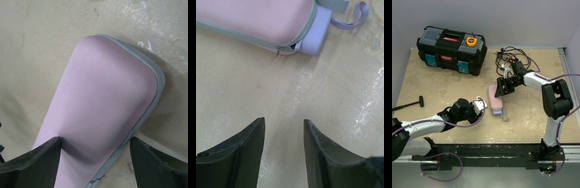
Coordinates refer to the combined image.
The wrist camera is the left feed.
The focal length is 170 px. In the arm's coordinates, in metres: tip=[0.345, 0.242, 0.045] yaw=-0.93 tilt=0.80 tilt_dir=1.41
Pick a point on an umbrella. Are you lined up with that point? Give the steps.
Umbrella: at (105, 98)
Spot straight below the gripper: (95, 138)
Error right in the picture ≈ 0.016 m
Error up in the picture ≈ 0.039 m
Picture right, in the arm's axes = (cos(yaw), sin(yaw)) = (cos(-0.93), sin(-0.93)) = (0.598, -0.802)
Picture up, in the arm's axes = (-sin(yaw), cos(yaw)) = (0.802, 0.598)
Move = error right * picture right + error up * picture up = 0.016 * (0.598, -0.802) + 0.039 * (0.802, 0.598) = (0.041, 0.010) m
Target = tip + move = (0.345, 0.242) + (0.041, 0.010) = (0.386, 0.252) m
Distance to move = sqrt(0.041^2 + 0.010^2) = 0.042 m
Lined up (within 0.02 m)? 0.042 >= 0.02, so no
